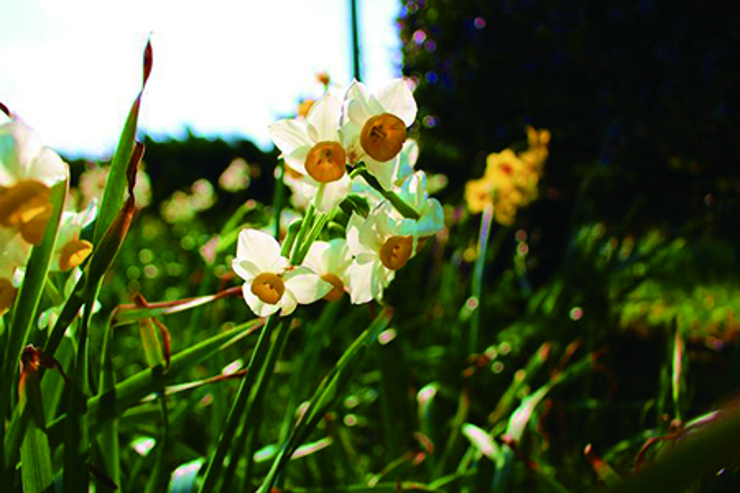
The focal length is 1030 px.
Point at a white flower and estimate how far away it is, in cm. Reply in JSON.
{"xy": [316, 152], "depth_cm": 35.7}
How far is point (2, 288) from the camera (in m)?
0.32
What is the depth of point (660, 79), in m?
1.11
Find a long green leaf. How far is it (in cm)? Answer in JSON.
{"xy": [122, 158], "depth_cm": 36.5}
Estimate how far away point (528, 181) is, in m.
0.86
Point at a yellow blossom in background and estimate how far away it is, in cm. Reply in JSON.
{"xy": [510, 179], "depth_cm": 86.0}
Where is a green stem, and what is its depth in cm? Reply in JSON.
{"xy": [479, 278], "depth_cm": 74.2}
